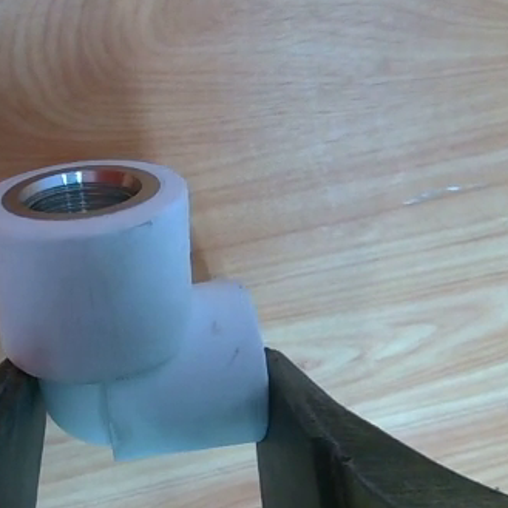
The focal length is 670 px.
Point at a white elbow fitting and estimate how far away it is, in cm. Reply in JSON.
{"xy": [139, 345], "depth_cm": 11.5}
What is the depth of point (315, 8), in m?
0.13
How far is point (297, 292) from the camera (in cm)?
16.1
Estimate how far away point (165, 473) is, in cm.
18.1
